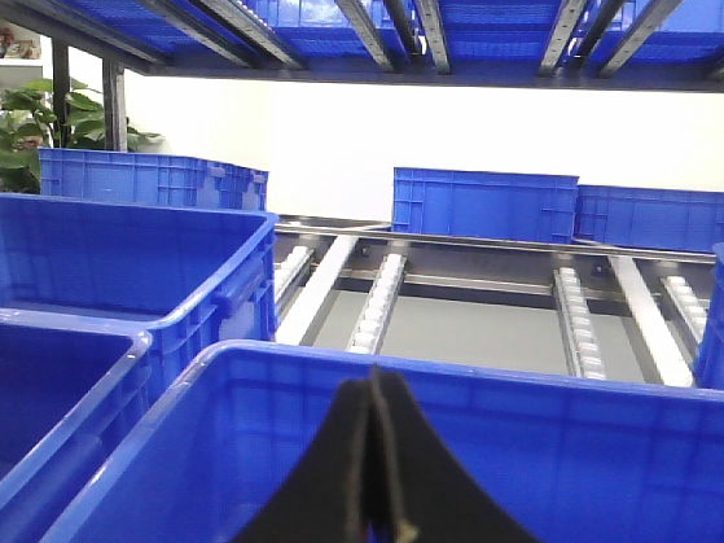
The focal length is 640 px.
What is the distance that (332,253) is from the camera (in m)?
1.105

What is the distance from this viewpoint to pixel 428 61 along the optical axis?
2.058 meters

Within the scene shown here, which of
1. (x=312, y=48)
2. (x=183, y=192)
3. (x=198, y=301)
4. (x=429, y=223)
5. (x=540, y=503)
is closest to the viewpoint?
(x=540, y=503)

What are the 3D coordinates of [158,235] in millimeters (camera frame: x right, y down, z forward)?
(-277, -50, 869)

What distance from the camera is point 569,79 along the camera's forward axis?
1983 millimetres

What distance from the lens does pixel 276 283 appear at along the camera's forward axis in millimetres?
1047

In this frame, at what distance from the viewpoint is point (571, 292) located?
3.427 feet

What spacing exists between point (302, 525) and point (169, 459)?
0.407 m

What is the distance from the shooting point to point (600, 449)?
1.600 feet

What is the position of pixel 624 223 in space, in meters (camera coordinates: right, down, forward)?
(0.718, -0.131, 1.751)

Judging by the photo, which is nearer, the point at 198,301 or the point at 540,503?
the point at 540,503

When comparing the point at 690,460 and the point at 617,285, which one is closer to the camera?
the point at 690,460

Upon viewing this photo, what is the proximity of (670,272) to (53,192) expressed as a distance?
1501 mm

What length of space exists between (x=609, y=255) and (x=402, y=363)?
0.732m

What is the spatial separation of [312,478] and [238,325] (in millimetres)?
650

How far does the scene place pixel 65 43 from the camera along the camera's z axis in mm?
1787

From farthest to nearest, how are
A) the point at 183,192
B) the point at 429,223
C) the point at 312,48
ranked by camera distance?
the point at 312,48, the point at 183,192, the point at 429,223

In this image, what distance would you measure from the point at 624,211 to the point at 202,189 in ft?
3.764

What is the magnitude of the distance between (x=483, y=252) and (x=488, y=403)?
0.687 metres

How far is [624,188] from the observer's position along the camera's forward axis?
173.8 cm

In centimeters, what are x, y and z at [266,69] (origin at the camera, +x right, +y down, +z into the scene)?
(-32.8, -69.2, 216.7)

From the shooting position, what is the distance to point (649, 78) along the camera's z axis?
1.933 m

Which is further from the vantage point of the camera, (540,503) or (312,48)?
(312,48)
